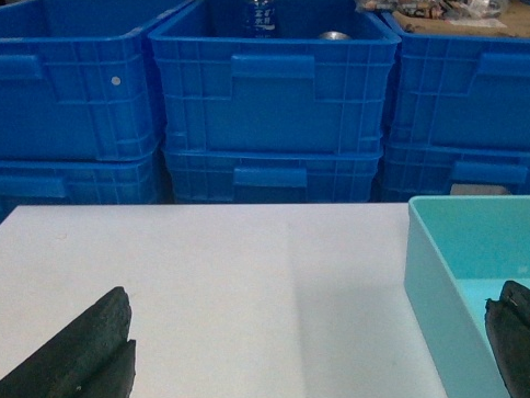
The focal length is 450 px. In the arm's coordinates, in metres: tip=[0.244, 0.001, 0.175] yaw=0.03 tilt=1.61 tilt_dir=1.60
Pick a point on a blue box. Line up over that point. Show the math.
Blue box: at (441, 270)
Where the gripper would land: below the picture
Gap right in the picture ≈ 0.120 m
Gap up in the picture ≈ 0.193 m
Picture right, in the arm's axes = (cos(yaw), sin(yaw)) = (cos(0.03), sin(0.03)) = (1.000, 0.030)
Picture up, in the arm's axes = (-sin(yaw), cos(yaw)) = (-0.030, 1.000)
Move = gap right × picture right + gap up × picture up = 0.120 × (1.000, 0.030) + 0.193 × (-0.030, 1.000) = (0.114, 0.197) m
New position = tip + move = (0.244, 0.001) + (0.114, 0.197) = (0.358, 0.198) m
Length of the move = √(0.114² + 0.197²) = 0.228 m
Lined up before the move (within 0.02 m)? 0.228 ≥ 0.02, so no
